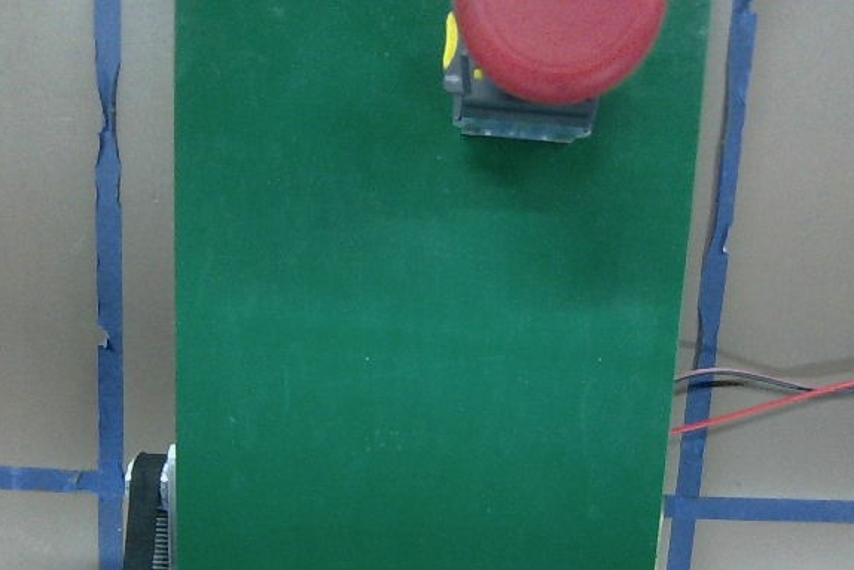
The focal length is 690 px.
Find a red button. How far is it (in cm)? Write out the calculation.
Location: (548, 51)
Edge pixels: (470, 52), (647, 52)
Apparent span = 647 - 470 = 177 px
Real span ≈ 3.6 cm
Depth = focal length * real span / apparent span = 690 * 3.6 / 177 = 14.0 cm
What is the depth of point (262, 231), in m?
0.20
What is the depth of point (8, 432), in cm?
28.0
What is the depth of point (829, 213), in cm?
27.0
